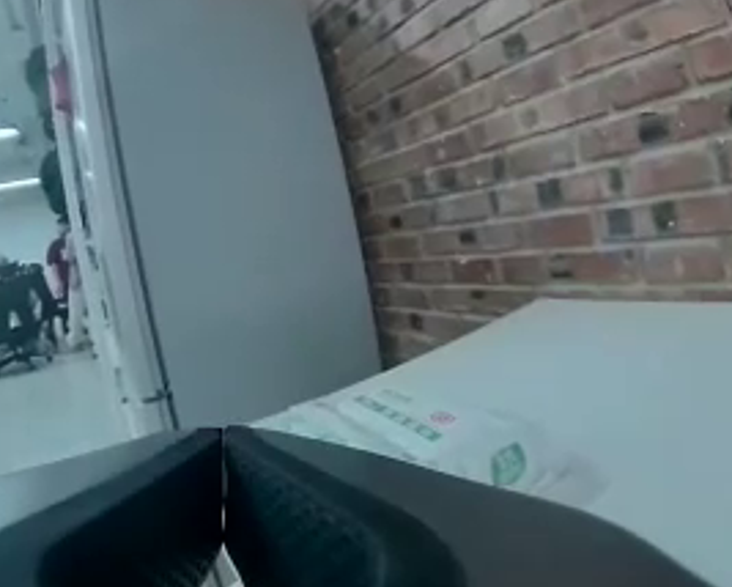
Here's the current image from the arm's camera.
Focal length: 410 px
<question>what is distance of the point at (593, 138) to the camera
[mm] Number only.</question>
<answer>567</answer>
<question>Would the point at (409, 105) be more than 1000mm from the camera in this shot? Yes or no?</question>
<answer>no</answer>
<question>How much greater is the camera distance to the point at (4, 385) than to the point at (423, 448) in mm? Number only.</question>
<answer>2655</answer>
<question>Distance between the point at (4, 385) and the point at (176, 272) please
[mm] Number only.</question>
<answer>3823</answer>
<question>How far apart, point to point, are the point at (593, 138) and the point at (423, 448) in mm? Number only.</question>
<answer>516</answer>
